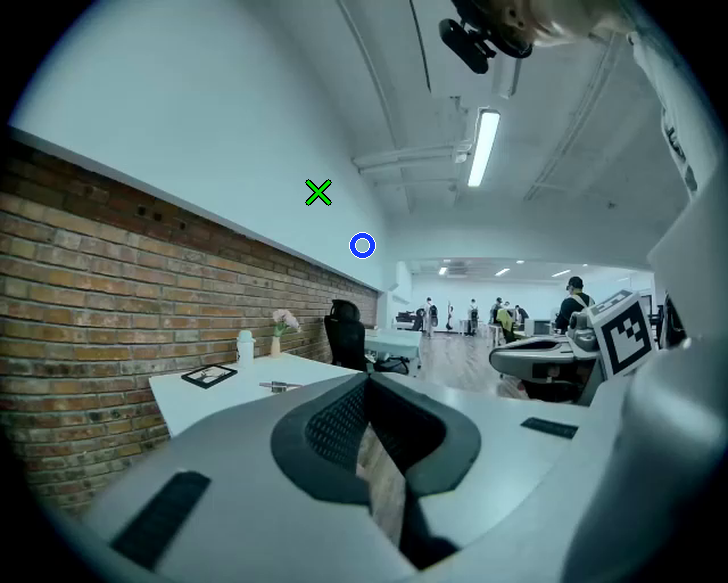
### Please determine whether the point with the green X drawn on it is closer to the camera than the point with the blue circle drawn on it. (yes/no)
Yes.

